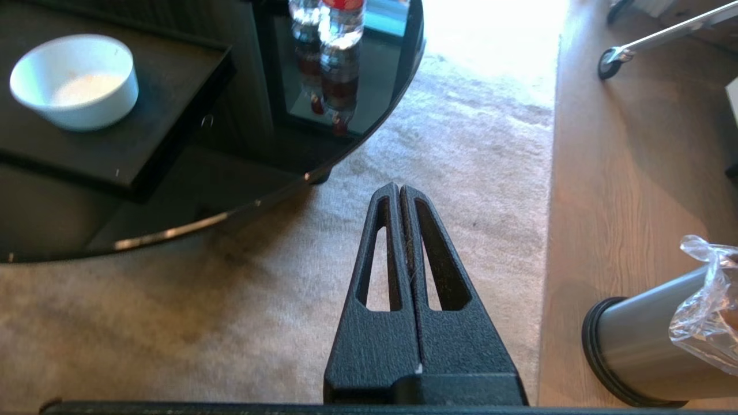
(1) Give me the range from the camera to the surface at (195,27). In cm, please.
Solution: 54.9 centimeters
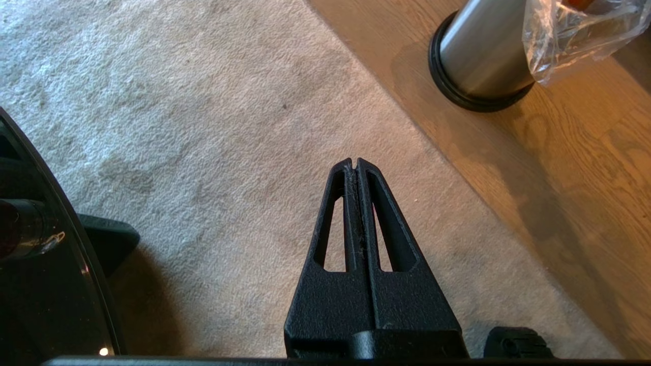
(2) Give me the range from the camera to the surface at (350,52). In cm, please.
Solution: 71.3 centimeters
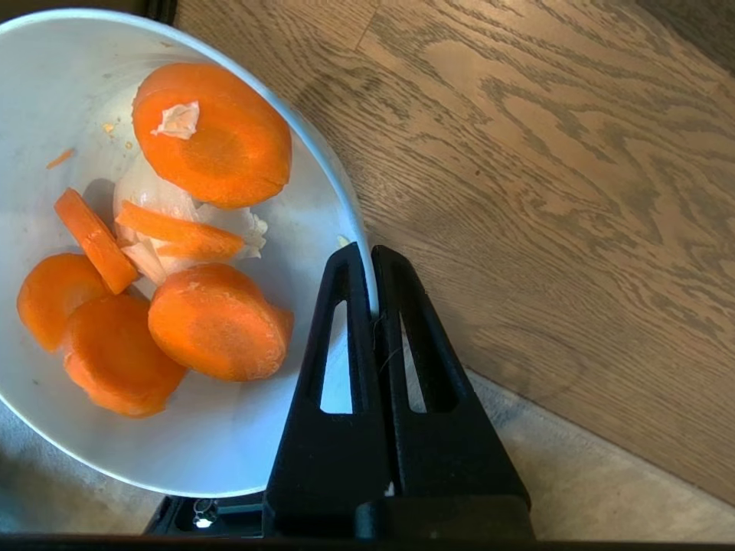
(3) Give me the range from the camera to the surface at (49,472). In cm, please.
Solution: 88.5 centimeters
